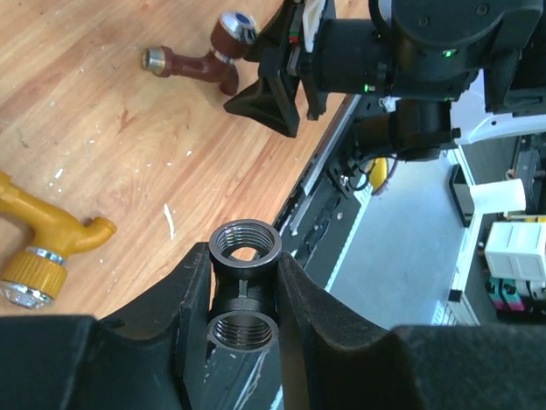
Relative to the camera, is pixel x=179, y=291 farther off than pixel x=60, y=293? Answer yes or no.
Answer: No
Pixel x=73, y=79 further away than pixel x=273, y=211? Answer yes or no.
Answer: No
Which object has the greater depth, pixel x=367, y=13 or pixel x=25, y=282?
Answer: Pixel x=367, y=13
